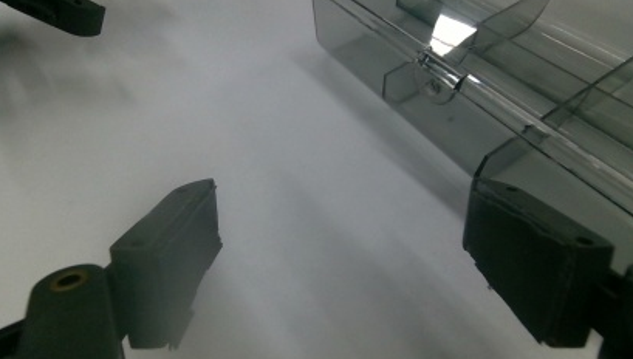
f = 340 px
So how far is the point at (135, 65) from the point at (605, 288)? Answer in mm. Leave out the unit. 252
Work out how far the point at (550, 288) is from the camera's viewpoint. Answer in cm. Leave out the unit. 6.7
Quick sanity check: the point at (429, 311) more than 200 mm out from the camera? No.
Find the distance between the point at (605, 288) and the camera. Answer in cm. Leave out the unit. 6.3
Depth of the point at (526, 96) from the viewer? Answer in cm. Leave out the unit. 16.8
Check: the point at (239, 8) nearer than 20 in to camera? Yes.
